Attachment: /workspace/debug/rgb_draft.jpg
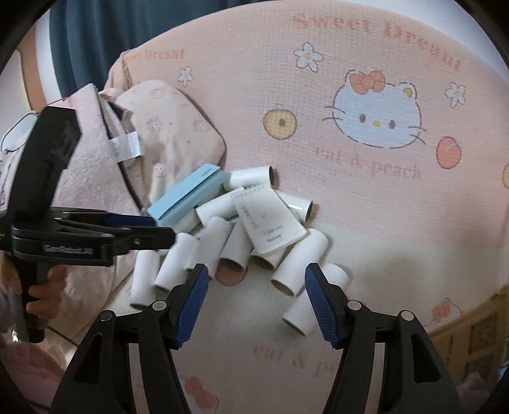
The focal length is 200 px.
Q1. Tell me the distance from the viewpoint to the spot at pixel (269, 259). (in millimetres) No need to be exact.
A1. It's roughly 279 mm from the lens.

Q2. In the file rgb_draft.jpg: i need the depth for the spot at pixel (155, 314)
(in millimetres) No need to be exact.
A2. That's 61 mm.

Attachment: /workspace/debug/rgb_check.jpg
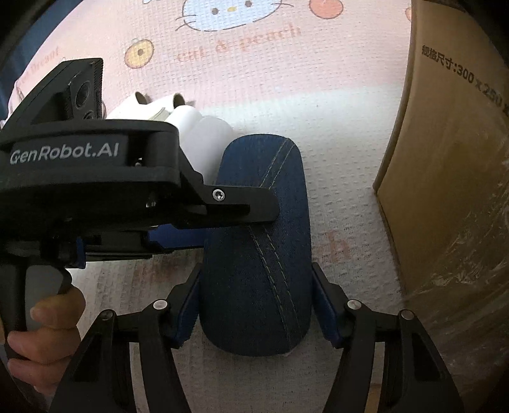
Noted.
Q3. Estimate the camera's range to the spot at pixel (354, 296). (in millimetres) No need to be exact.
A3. Estimated at 98 mm.

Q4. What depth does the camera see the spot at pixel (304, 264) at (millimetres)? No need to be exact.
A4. Around 94 mm.

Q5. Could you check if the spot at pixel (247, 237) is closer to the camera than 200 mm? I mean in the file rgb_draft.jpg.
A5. No

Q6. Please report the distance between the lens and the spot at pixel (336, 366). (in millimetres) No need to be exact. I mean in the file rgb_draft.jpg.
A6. Estimated at 178 mm.

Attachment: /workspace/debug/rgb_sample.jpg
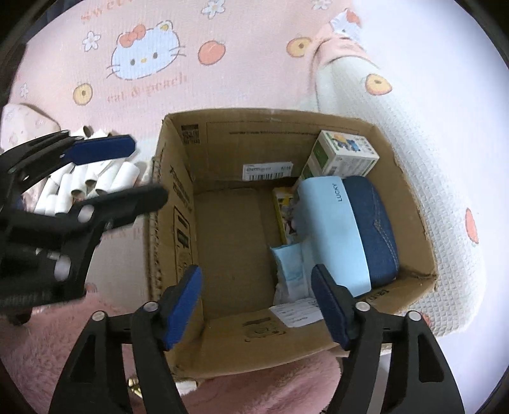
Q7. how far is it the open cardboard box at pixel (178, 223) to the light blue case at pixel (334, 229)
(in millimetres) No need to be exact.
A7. About 172 mm apart.

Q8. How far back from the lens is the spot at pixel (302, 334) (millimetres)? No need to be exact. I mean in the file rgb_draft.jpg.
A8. 220 mm.

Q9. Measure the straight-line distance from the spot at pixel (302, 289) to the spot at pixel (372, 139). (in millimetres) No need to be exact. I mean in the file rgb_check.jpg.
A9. Close to 148 mm.

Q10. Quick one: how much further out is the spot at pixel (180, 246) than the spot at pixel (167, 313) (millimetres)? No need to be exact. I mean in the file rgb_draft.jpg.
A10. My estimate is 190 mm.

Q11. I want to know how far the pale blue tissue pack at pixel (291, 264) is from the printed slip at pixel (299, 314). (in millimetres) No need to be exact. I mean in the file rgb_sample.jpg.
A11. Around 74 mm, point to point.

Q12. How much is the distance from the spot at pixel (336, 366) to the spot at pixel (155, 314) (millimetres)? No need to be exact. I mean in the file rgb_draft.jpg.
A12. ~244 mm

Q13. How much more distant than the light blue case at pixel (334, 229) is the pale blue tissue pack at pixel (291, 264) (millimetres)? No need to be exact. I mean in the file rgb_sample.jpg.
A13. Looks like 39 mm.

